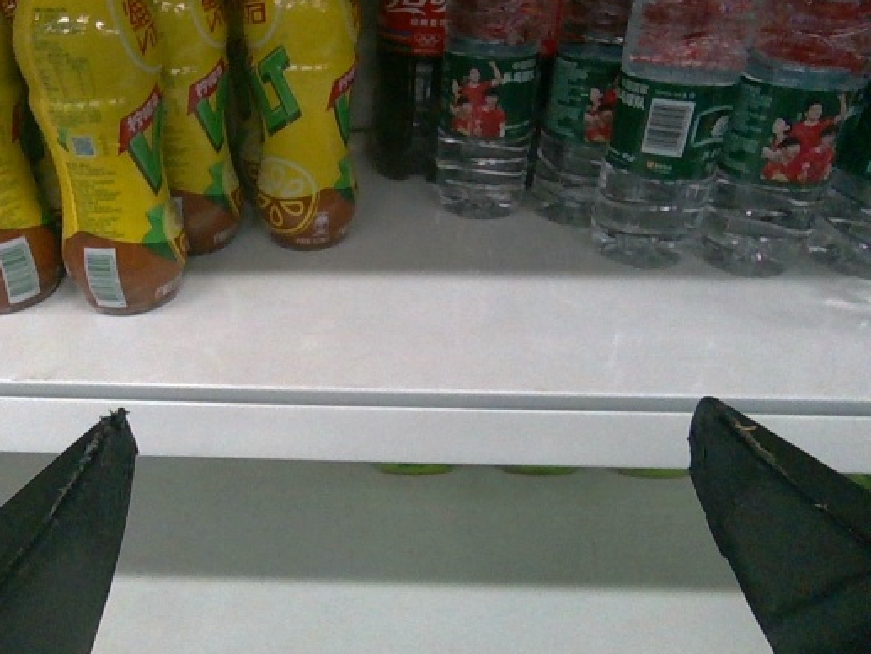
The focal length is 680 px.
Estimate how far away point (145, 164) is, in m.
0.341
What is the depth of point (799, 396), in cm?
32.0
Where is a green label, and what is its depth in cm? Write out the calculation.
Pixel: (671, 127)
Endpoints: (666, 178), (675, 83)
Size in pixels = √((675 − 666)² + (178 − 83)²) = 95 px
True size ≈ 5.4 cm
Distance = focal length × true size ÷ size in pixels = 680 × 5.4 ÷ 95 = 38.7 cm
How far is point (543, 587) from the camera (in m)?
0.512
